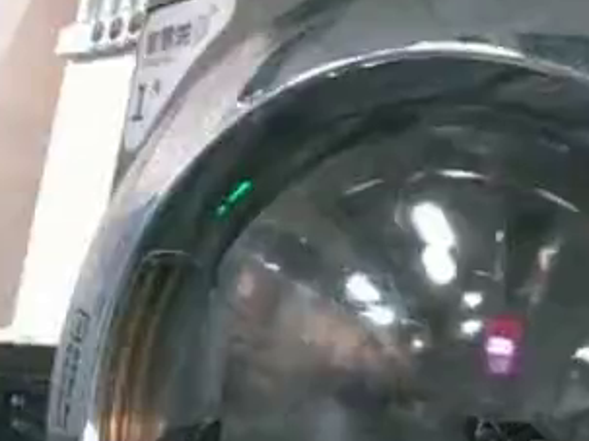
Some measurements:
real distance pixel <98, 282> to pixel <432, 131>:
25 centimetres
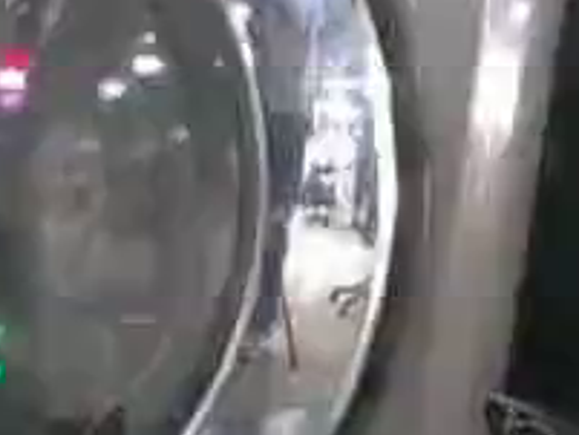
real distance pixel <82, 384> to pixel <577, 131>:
32 centimetres
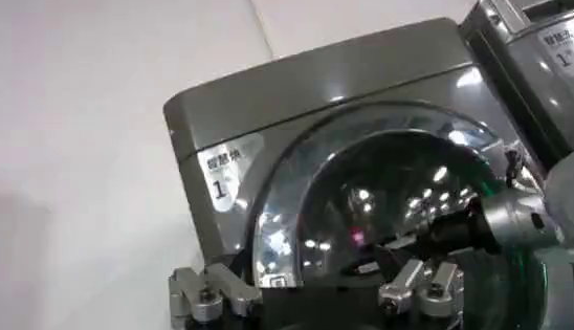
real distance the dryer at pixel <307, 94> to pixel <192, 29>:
119 centimetres
